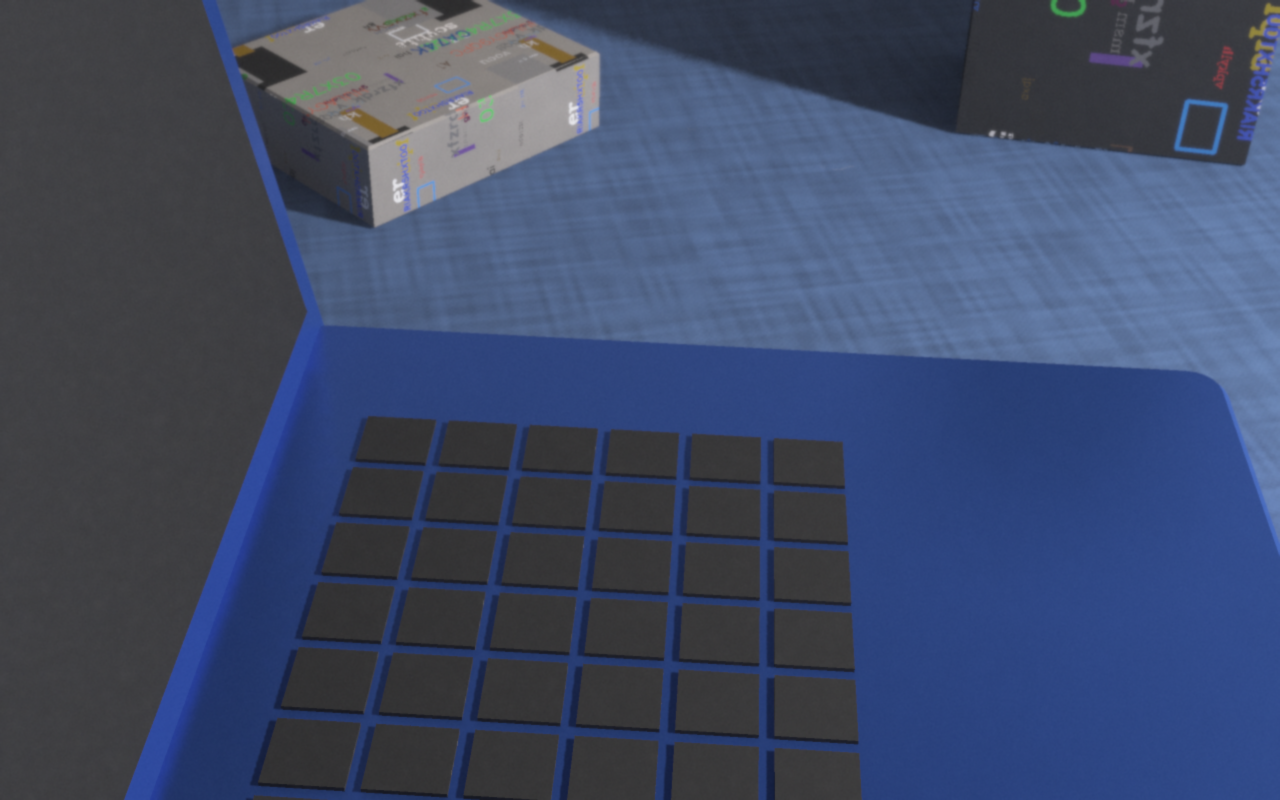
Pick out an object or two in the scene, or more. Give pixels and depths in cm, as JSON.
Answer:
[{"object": "box", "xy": [414, 99], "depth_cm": 51.0}]

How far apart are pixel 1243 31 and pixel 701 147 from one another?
0.538 feet

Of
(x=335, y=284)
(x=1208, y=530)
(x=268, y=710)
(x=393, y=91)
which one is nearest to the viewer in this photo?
(x=268, y=710)

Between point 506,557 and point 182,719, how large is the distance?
2.96 inches

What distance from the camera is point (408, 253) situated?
1.615ft

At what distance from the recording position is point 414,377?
0.42 meters

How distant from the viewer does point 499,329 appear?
0.46 meters

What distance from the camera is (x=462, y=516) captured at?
38.3 cm

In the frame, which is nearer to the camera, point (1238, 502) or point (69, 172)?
point (69, 172)

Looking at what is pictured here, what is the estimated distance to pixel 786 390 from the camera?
1.393 feet

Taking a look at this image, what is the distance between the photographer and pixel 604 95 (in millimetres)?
571

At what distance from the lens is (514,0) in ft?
2.06

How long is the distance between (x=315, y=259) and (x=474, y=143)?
6.1 centimetres

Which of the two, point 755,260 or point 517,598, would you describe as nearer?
point 517,598

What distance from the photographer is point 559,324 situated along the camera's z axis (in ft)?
1.53

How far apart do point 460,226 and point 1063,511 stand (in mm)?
199

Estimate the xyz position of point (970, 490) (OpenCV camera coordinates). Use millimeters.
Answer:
(75, 20, 396)

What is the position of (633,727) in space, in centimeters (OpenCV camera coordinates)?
(-0.1, 6.3, 33.6)
